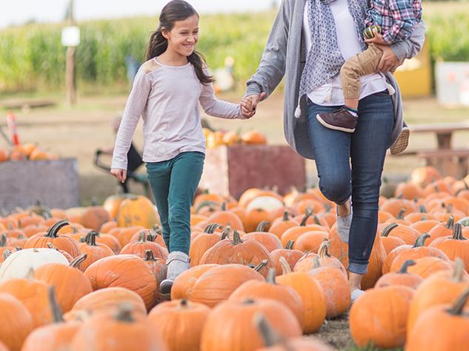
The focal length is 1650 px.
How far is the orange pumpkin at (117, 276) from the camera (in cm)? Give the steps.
Opposite edges: (86, 269), (158, 294)
Actual span ≈ 34.4 cm
Apparent span = √((158 − 86)² + (294 − 269)²) = 76 px
Distance = focal length × actual span / apparent span = 1650 × 34.4 / 76 = 746.8 cm
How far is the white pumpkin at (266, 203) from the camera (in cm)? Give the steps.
Opposite edges: (248, 203), (283, 205)
Actual span ≈ 28.2 cm
Apparent span = √((283 − 248)² + (205 − 203)²) = 35 px
Distance = focal length × actual span / apparent span = 1650 × 28.2 / 35 = 1329.4 cm
